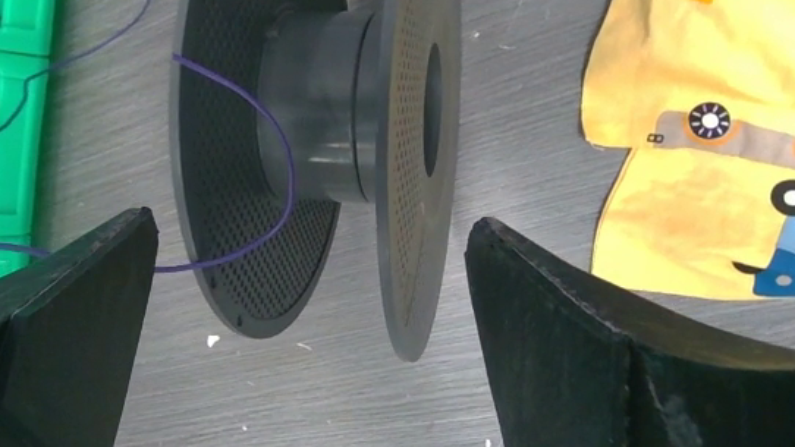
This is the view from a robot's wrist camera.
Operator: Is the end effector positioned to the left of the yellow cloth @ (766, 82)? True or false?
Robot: True
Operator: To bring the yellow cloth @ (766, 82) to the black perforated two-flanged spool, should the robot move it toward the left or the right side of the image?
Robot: Left
